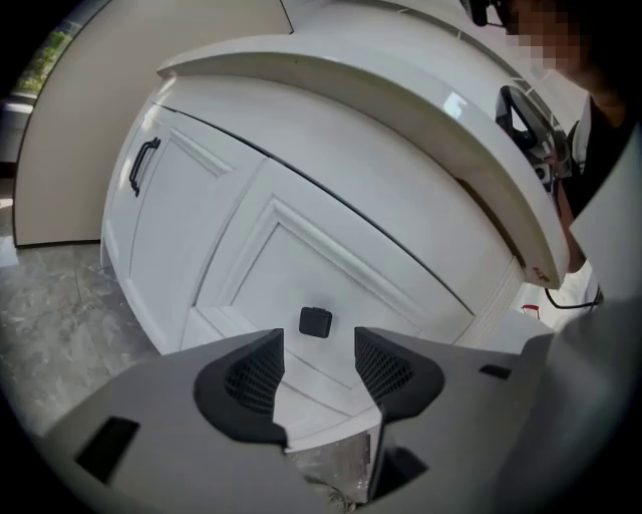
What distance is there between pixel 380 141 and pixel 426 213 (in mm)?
364

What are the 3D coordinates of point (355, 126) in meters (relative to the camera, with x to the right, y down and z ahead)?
(0.149, -0.568, 0.537)

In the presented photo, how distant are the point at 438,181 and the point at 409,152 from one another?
17.6 centimetres

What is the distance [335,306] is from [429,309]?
1.436 feet

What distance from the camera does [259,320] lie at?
0.55 m

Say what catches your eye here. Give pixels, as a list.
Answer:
- drawer [291, 276]
- knob [316, 321]
- cabinet [191, 221]

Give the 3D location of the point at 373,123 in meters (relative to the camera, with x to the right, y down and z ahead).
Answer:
(0.230, -0.586, 0.524)

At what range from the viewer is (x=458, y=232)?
0.52 m

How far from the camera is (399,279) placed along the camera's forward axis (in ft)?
1.82

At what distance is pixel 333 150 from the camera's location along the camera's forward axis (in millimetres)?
554

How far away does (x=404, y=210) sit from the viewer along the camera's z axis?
551 millimetres

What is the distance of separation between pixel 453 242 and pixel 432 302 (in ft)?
0.92

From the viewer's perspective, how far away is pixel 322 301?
536 mm

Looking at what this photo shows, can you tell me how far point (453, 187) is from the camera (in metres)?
0.50

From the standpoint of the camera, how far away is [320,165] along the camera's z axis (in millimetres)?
562
